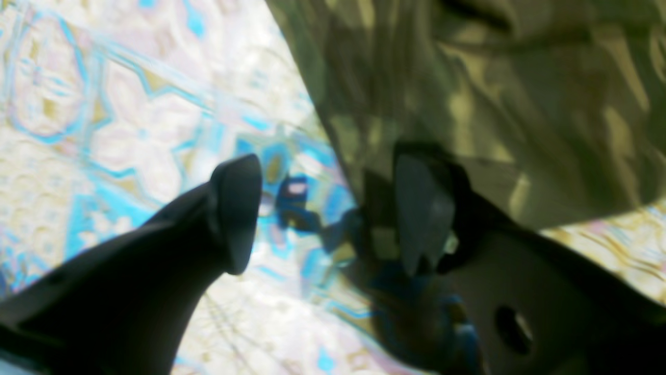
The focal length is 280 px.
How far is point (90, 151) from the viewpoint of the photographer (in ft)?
0.608

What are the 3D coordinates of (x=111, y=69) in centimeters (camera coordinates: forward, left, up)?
(16.9, 13.8, 7.3)

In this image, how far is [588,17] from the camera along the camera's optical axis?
10.7cm

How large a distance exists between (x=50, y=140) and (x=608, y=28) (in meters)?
0.314

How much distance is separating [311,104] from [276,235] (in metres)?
0.077

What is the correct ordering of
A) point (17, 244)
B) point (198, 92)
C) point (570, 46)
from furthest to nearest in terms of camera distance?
1. point (17, 244)
2. point (198, 92)
3. point (570, 46)

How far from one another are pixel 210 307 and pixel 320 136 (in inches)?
5.45

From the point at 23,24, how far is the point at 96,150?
9.3cm

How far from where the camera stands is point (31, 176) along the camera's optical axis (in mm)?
202

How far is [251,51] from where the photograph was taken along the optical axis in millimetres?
147

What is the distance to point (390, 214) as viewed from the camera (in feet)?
0.477

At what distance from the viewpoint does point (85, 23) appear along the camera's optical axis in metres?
0.166

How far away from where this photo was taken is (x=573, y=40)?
109mm

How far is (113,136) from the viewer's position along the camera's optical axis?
0.587 feet

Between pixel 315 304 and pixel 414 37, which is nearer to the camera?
pixel 414 37

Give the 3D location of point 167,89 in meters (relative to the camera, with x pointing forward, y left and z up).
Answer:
(0.163, 0.100, 0.059)

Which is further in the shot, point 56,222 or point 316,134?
point 56,222

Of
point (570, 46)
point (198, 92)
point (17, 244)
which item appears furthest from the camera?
point (17, 244)

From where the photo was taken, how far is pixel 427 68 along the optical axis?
12.2 cm

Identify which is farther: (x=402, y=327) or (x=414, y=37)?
(x=402, y=327)

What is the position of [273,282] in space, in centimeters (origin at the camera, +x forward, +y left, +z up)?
(17.4, 4.0, -5.7)

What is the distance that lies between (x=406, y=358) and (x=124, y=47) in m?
0.245

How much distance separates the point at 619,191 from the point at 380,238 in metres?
0.104
